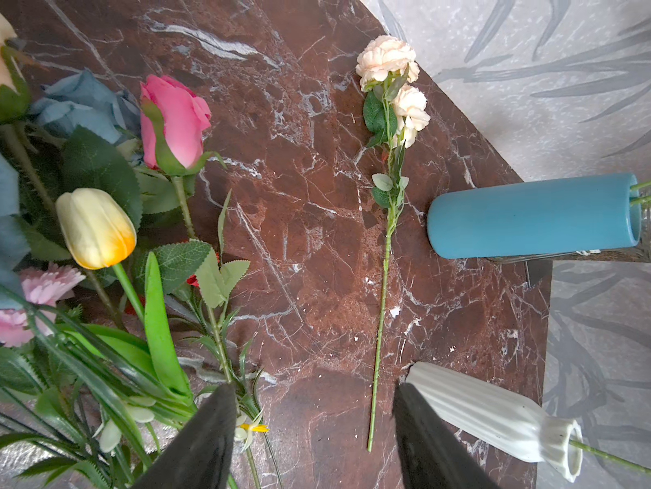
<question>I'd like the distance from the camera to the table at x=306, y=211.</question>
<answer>32.2 centimeters</answer>
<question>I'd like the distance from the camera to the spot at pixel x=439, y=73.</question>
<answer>48.6 centimeters</answer>
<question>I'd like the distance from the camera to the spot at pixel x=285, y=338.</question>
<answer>30.1 centimeters</answer>
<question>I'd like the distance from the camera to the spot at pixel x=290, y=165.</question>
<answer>31.2 centimeters</answer>
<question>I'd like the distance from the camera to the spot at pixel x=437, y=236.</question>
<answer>42.8 centimeters</answer>
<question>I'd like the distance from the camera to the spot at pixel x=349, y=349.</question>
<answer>35.1 centimeters</answer>
